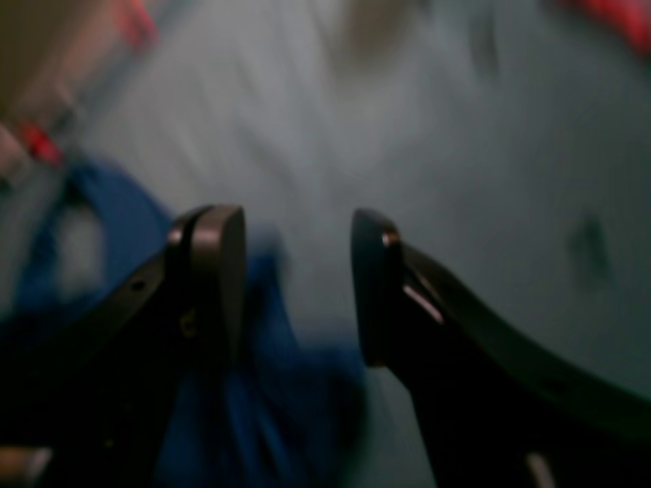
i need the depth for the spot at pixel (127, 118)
442 mm from the camera.
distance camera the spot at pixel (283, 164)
It's 300 mm away.
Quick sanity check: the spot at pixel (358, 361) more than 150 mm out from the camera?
yes
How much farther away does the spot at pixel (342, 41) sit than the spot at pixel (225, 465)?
The spot at pixel (342, 41) is farther by 60 mm.
